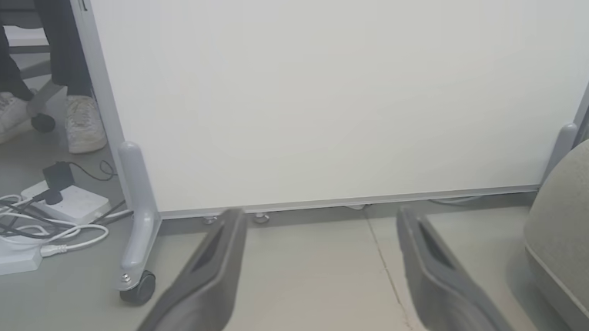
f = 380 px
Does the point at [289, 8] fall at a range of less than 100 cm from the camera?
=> yes
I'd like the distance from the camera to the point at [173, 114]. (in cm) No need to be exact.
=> About 68 cm from the camera.
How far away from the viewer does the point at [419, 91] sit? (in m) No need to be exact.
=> Roughly 0.71 m from the viewpoint.
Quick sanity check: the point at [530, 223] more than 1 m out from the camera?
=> no
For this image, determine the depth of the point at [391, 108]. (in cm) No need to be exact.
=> I'd estimate 72 cm.
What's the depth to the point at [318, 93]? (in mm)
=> About 687 mm from the camera.
